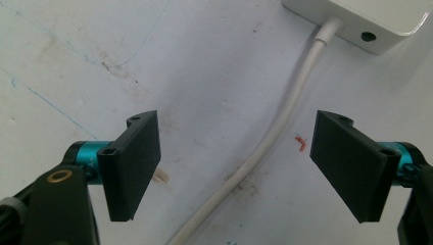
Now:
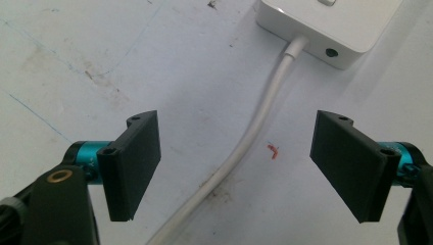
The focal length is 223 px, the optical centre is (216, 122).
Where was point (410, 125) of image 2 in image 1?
out of view
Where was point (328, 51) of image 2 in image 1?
[364, 35]
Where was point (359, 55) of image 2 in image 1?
[401, 39]
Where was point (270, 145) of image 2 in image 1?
[297, 137]
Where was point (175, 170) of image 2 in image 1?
[199, 164]
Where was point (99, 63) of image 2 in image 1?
[116, 53]
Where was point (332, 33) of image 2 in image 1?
[371, 14]
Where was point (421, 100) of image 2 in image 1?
out of view
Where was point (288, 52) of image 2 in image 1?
[319, 37]
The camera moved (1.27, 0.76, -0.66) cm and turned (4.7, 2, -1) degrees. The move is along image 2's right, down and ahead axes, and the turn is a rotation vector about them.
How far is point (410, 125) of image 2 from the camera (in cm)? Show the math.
Match in image 1: out of view, so can't triangulate
Depth by eye ≈ 16.2 cm
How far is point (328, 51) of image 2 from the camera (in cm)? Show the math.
Match in image 1: (364, 35)
Lens distortion: small
Corrected for the turn = (364, 35) rotated by (-4.7, -2, 1) degrees = (351, 59)
Shift in x = 351 - 328 = 23 px
Pixels from centre = 351 - 216 = 135 px
Depth = (focal length × move right - pixels from centre × move ahead) / shift = (223 × 1.27 - 135 × (-0.66)) / 23 = (283.21 - (-89.1)) / 23 = 372.31 / 23 = 16.2 cm
